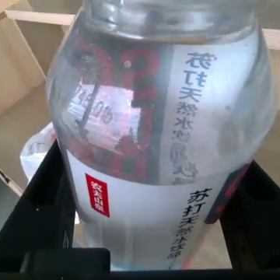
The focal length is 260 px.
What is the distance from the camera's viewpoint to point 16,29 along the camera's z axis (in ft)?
2.46

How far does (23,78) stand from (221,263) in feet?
2.56

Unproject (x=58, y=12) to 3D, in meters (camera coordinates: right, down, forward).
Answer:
(-0.206, -0.319, 0.616)

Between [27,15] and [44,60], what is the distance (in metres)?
0.17

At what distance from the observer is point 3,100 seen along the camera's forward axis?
0.80m

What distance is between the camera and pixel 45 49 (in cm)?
83.1

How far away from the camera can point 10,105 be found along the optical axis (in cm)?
82.8

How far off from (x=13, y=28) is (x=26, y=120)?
284 mm

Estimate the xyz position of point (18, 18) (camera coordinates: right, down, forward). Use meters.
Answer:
(-0.365, -0.364, 0.726)

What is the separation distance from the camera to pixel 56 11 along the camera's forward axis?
0.64m

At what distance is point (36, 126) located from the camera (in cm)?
75.8

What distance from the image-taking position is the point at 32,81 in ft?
2.79

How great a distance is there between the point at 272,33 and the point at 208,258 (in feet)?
1.10

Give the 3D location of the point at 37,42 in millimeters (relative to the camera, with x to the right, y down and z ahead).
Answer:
(-338, -320, 807)

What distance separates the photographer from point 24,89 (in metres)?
0.84

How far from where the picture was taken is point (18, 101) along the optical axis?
0.84m
